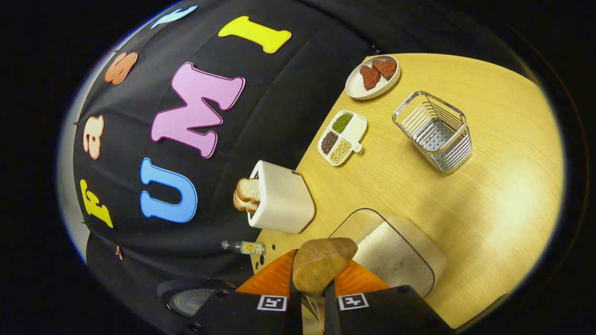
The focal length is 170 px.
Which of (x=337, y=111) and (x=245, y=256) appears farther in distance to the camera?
(x=245, y=256)

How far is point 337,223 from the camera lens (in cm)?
37.4

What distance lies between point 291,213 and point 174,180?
1.718ft

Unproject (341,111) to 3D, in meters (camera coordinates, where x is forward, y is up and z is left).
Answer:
(0.482, 0.195, -0.128)

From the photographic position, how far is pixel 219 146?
0.605 metres

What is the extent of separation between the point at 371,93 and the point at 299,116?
13.84 inches

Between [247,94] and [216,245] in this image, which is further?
[216,245]

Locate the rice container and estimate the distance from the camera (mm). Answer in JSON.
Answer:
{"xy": [394, 251], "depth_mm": 209}

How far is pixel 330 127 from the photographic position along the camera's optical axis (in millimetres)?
514

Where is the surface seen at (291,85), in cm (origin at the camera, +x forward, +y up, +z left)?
(61.4, 37.5, 3.4)

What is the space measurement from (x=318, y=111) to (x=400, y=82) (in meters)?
0.410

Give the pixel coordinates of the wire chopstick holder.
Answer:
[436,131]

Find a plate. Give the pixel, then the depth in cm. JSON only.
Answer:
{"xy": [372, 75], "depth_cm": 39.3}

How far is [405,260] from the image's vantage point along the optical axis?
0.184 meters

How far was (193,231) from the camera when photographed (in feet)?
2.162

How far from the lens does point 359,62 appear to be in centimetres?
66.9

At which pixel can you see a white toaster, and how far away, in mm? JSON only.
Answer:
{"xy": [279, 198], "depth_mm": 405}

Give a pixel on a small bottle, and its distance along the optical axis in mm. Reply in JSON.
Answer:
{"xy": [245, 247], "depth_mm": 612}

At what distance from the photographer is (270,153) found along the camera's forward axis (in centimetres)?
68.4

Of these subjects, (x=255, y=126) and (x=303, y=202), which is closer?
(x=303, y=202)

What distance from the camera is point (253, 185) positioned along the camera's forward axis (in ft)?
1.445

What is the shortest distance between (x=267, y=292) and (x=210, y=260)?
0.992m
